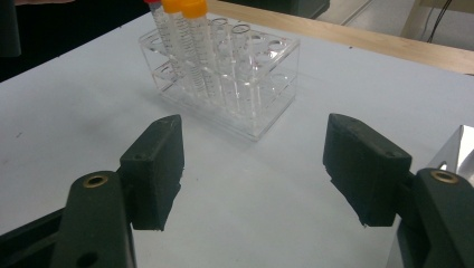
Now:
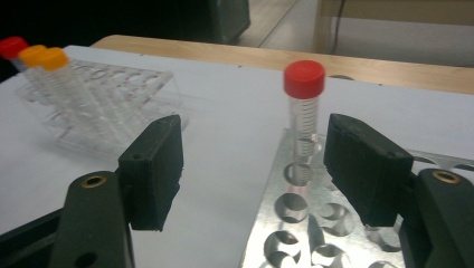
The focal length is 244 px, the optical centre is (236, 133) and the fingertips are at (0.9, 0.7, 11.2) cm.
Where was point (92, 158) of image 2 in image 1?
[193, 117]
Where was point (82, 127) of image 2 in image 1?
[190, 84]
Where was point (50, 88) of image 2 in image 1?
[175, 39]
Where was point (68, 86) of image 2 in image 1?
[198, 38]
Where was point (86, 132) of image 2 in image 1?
[193, 90]
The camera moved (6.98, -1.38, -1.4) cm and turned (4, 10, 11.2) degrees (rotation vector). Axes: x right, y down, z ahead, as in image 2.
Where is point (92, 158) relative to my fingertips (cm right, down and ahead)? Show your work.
Same point in image 1: (193, 117)
Lens distortion: small
With the camera's turn undone = (193, 117) rotated by (-4, -10, -11.2) degrees = (147, 147)
Parallax in x = 147 - 92 = 55 px
Pixels from centre = 147 - 236 = -89 px
Depth = (focal length * move right - pixels from centre * move ahead) / parallax = (244 * 6.98 - (-89) * (-1.4)) / 55 = (1703.12 - 124.6) / 55 = 1578.52 / 55 = 28.7 cm
Right of the camera: about -17.2 cm
Down from the camera: about 2.9 cm
Offset = (right, down, depth) - fingertips = (-17.2, 2.9, 28.7) - (0.9, 0.7, 11.2) = (-18.1, 2.2, 17.5) cm
Between the fingers? no
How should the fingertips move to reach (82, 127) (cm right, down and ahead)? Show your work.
Same point in image 1: (190, 84)
Lens distortion: small
With the camera's turn undone = (190, 84) rotated by (-4, -10, -11.2) degrees = (137, 114)
Parallax in x = 137 - 82 = 55 px
Pixels from centre = 137 - 236 = -99 px
Depth = (focal length * move right - pixels from centre * move ahead) / parallax = (244 * 6.98 - (-99) * (-1.4)) / 55 = (1703.12 - 138.6) / 55 = 1564.52 / 55 = 28.4 cm
Right of the camera: about -18.2 cm
Down from the camera: about -0.7 cm
Offset = (right, down, depth) - fingertips = (-18.2, -0.7, 28.4) - (0.9, 0.7, 11.2) = (-19.1, -1.4, 17.2) cm
Between the fingers? no
